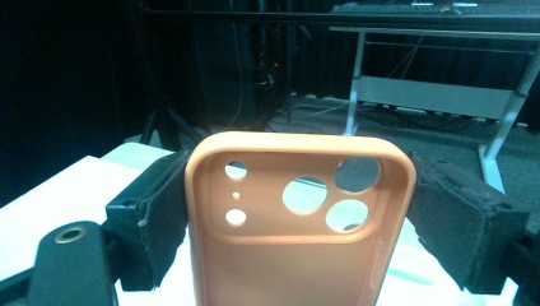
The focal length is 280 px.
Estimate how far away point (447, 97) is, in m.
1.481
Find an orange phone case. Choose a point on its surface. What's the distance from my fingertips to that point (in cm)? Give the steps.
Where the fingertips would meet: pixel (291, 168), depth ≈ 11.2 cm
Orange phone case: pixel (274, 258), depth ≈ 9.8 cm
Ahead = object depth − fingertip depth = 9.8 − 11.2 = -1.4 cm
Right of the fingertips ≈ -0.7 cm
Down from the fingertips ≈ 3.1 cm
Total distance = √(ahead² + right² + down²) = √((-1.4)² + (-0.7)² + 3.1²) = 3.5 cm
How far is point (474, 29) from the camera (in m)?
0.809
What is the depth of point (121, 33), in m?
1.305
